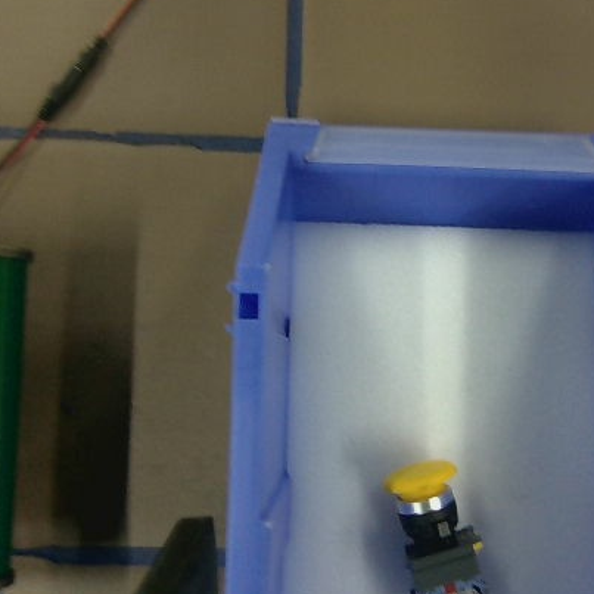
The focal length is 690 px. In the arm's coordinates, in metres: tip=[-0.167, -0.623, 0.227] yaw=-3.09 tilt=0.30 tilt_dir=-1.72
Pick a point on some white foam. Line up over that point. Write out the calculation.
White foam: pixel (447, 342)
Going straight down, the gripper lands at: (371, 465)
Error right in the image ≈ 0.043 m
Error up in the image ≈ 0.065 m
Image right, in the arm's axes = (cos(yaw), sin(yaw)) = (cos(-3.09), sin(-3.09)) = (-0.999, -0.052)
Image up, in the arm's axes = (-sin(yaw), cos(yaw)) = (0.052, -0.999)
Move = error right * image right + error up * image up = 0.043 * (-0.999, -0.052) + 0.065 * (0.052, -0.999) = (-0.040, -0.067) m
New position = tip + move = (-0.167, -0.623) + (-0.040, -0.067) = (-0.207, -0.690) m
Distance to move = sqrt((-0.040)^2 + (-0.067)^2) = 0.078 m
Lined up already (within 0.02 m)? 0.078 >= 0.02, so no
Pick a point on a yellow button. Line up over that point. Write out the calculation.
Yellow button: pixel (417, 482)
Going straight down, the gripper lands at: (371, 465)
Error right in the image ≈ 0.021 m
Error up in the image ≈ -0.006 m
Image right, in the arm's axes = (cos(yaw), sin(yaw)) = (cos(-3.09), sin(-3.09)) = (-0.999, -0.052)
Image up, in the arm's axes = (-sin(yaw), cos(yaw)) = (0.052, -0.999)
Move = error right * image right + error up * image up = 0.021 * (-0.999, -0.052) + (-0.006) * (0.052, -0.999) = (-0.021, 0.005) m
New position = tip + move = (-0.167, -0.623) + (-0.021, 0.005) = (-0.188, -0.618) m
Distance to move = sqrt((-0.021)^2 + 0.005^2) = 0.022 m
Lined up already (within 0.02 m)? 0.022 >= 0.02, so no
